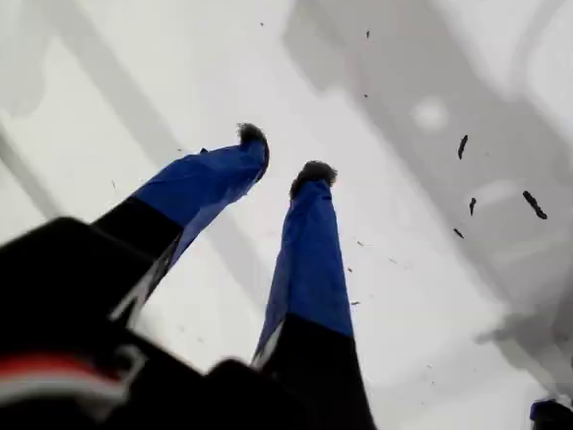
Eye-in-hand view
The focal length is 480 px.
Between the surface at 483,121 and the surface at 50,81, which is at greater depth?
The surface at 50,81
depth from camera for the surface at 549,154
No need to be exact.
18 cm
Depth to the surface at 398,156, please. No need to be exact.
21 cm
